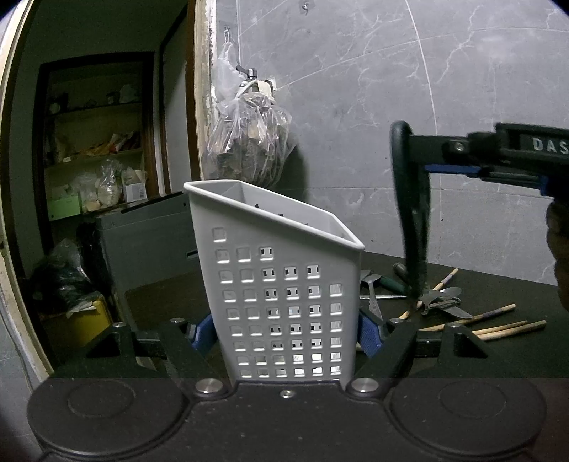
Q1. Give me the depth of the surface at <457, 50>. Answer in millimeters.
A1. 303

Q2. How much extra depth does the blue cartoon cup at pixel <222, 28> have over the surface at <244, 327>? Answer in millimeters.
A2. no blue cartoon cup in view

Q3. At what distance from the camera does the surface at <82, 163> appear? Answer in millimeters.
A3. 1395

